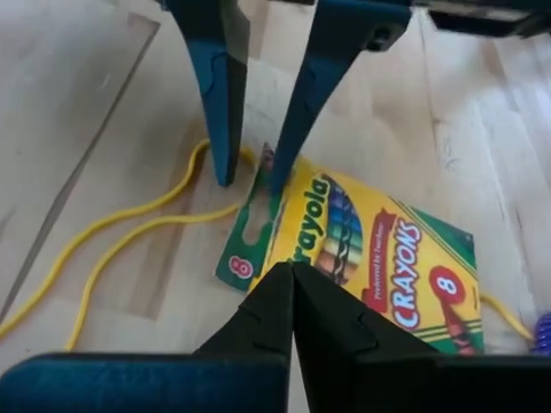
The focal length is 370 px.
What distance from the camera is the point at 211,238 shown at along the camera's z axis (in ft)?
0.476

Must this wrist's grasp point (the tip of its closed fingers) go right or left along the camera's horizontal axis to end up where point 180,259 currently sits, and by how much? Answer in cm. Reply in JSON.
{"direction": "left", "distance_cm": 4.0}

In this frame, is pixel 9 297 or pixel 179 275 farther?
pixel 179 275

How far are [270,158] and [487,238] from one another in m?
0.126

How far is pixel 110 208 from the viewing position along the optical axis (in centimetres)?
13.6

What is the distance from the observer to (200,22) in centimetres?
12.8

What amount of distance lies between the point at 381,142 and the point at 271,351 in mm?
178

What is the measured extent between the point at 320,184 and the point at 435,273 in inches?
2.51

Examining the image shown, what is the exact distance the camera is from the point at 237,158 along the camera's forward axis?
0.158 m

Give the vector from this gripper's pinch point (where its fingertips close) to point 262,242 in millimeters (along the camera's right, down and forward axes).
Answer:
(-10, -5, 42)

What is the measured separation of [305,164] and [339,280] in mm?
60

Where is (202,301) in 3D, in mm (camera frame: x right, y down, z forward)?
(-26, 34, 131)

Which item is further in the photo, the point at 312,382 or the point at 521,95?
the point at 521,95

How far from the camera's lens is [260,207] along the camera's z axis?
0.526ft

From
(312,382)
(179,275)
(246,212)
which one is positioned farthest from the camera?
(246,212)

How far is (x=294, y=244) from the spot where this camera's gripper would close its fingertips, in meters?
0.042

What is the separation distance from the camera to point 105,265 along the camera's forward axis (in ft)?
0.409

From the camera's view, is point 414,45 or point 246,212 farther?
point 414,45

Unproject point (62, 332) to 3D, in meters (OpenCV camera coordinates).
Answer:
(-0.065, 0.039, 0.110)

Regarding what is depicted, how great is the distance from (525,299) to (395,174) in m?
0.089

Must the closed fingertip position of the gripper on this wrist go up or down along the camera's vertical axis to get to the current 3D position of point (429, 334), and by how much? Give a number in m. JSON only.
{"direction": "down", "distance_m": 0.031}

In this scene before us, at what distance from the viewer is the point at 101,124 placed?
0.502ft

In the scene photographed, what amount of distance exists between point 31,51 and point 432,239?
0.200m

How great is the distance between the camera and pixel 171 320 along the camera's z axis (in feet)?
0.406

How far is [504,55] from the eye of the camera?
0.345m

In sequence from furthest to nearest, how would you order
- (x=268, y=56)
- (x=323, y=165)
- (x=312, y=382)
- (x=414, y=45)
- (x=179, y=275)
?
(x=414, y=45), (x=268, y=56), (x=323, y=165), (x=179, y=275), (x=312, y=382)

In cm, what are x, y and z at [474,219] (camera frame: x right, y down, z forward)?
(10.9, 0.7, 20.9)
